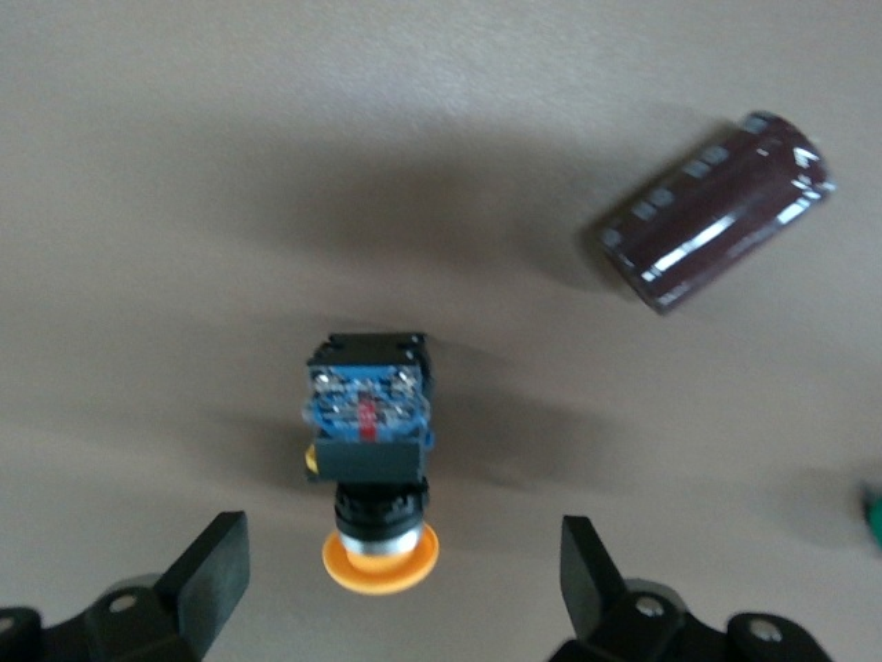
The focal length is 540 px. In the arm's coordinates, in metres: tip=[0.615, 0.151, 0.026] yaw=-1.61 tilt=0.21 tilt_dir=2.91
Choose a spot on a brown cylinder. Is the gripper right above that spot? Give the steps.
Brown cylinder: pixel (751, 182)
Spot straight below the gripper: (409, 527)
Gap right in the picture ≈ 0.089 m
Gap up in the picture ≈ 0.102 m
Picture right, in the arm's axes = (cos(yaw), sin(yaw)) = (cos(-1.61), sin(-1.61)) = (-0.039, -0.999)
Picture up, in the arm's axes = (-sin(yaw), cos(yaw)) = (0.999, -0.039)
Move = gap right * picture right + gap up * picture up = 0.089 * (-0.039, -0.999) + 0.102 * (0.999, -0.039) = (0.098, -0.093) m
New position = tip + move = (0.615, 0.151) + (0.098, -0.093) = (0.713, 0.058) m
Distance to move = sqrt(0.098^2 + (-0.093)^2) = 0.135 m
Lined up (within 0.02 m)? 0.135 >= 0.02, so no
